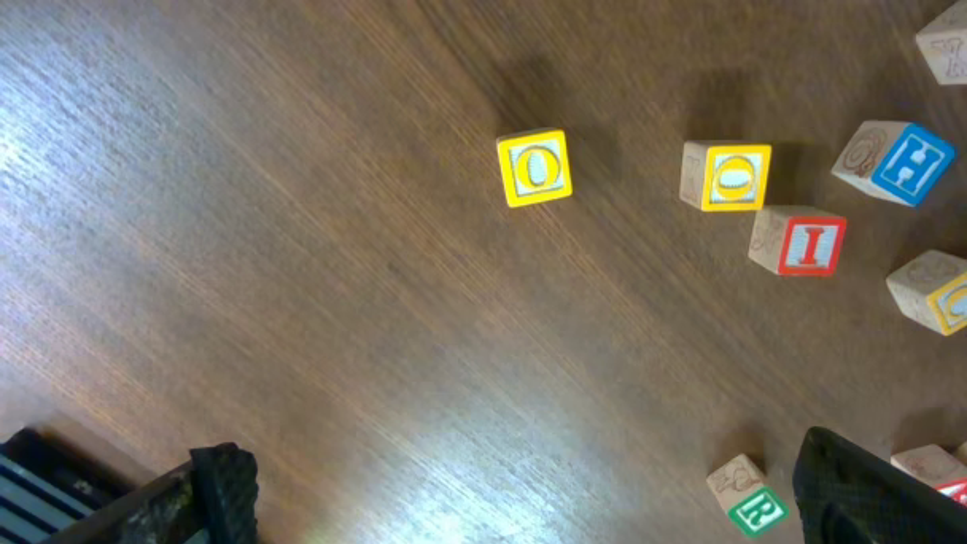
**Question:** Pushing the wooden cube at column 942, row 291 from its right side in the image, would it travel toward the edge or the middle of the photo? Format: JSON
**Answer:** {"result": "the middle"}

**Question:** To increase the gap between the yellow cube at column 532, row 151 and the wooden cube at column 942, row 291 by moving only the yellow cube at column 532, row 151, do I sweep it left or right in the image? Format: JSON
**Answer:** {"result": "left"}

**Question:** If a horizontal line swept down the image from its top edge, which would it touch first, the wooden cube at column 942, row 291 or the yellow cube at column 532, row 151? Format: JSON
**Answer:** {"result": "the yellow cube"}

